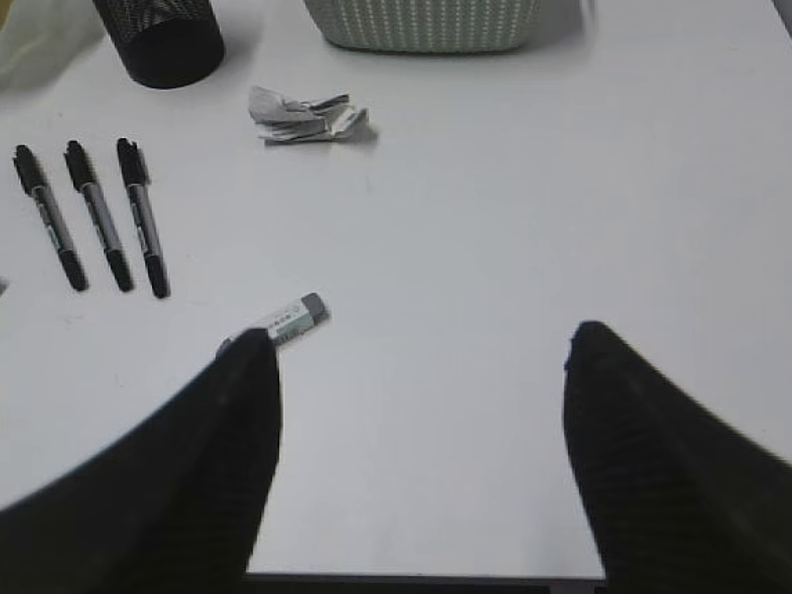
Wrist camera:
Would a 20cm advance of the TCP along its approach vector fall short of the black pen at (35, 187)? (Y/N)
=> Y
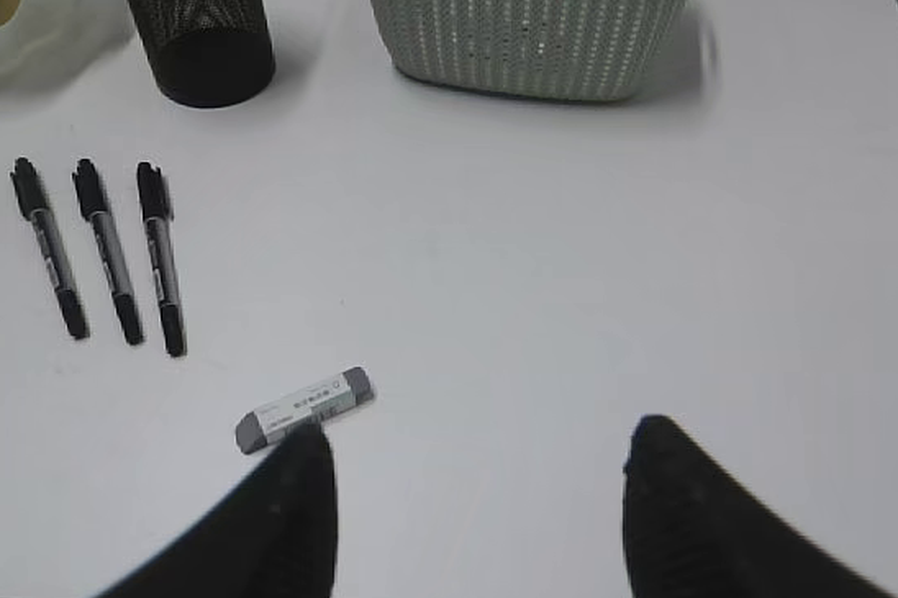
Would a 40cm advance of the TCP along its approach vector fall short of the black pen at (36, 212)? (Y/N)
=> N
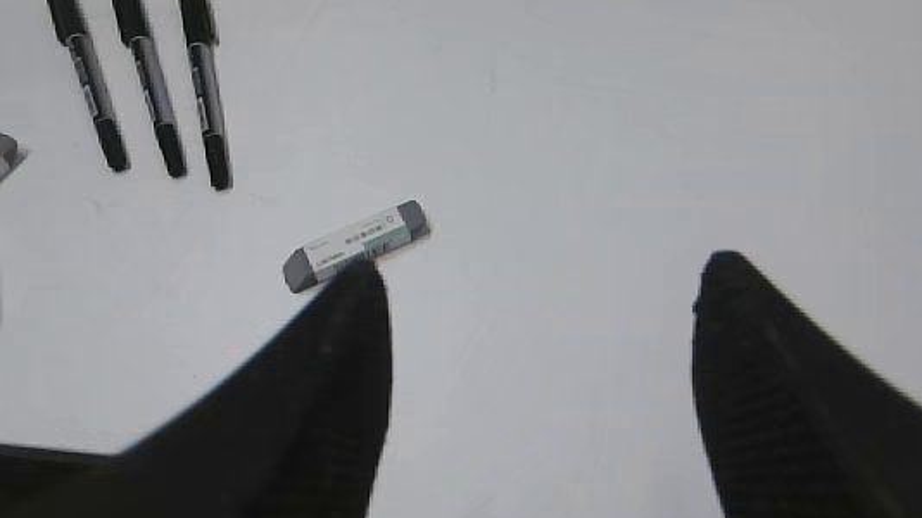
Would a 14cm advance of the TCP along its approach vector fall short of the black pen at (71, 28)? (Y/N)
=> Y
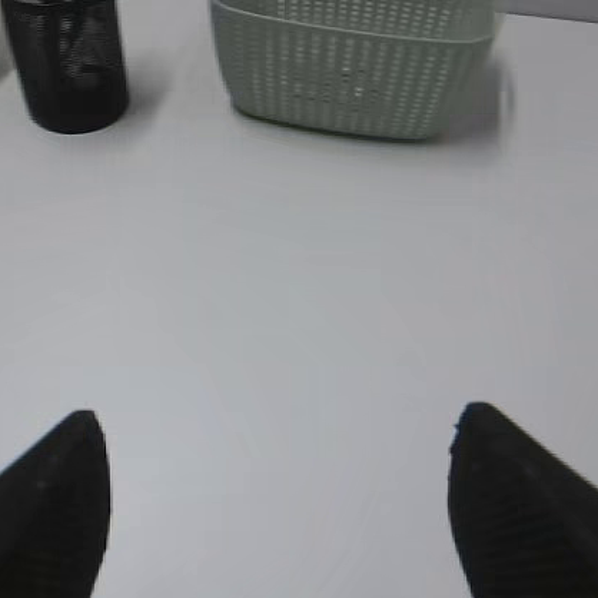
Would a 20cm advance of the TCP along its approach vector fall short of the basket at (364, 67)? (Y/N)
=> Y
